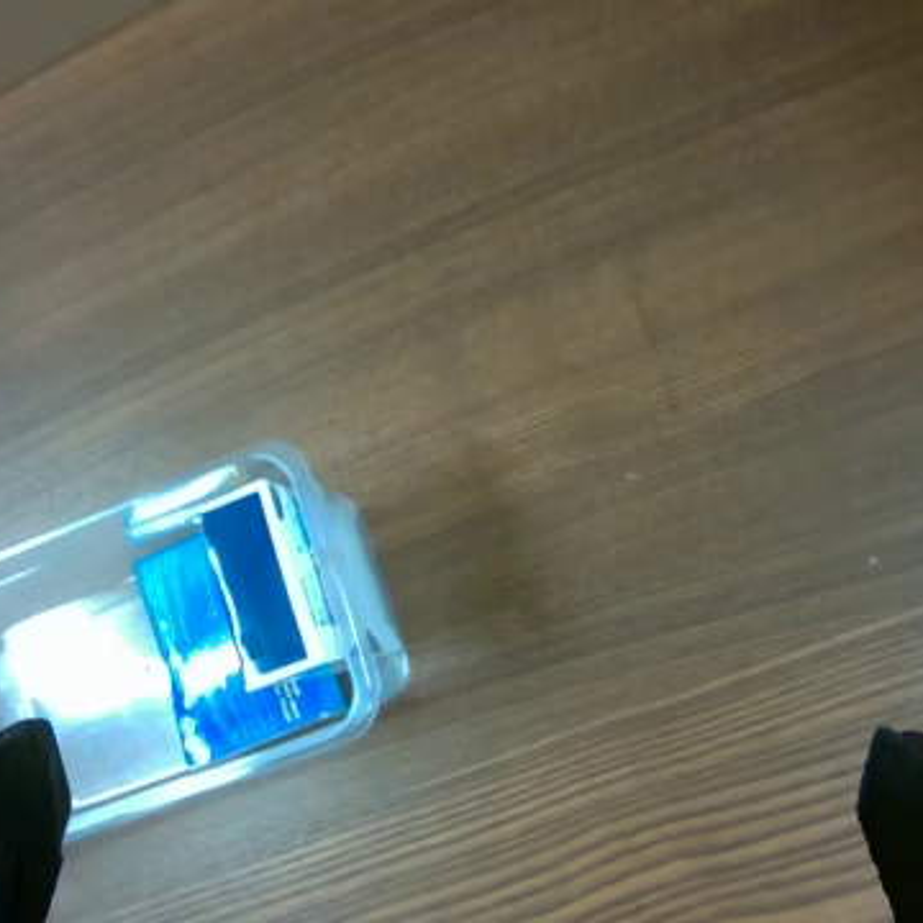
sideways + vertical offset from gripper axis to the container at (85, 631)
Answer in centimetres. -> left: 23.0 cm and down: 21.6 cm
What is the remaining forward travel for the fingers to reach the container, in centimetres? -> 31.6 cm
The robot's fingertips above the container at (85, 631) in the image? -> no
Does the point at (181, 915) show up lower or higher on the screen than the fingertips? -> lower
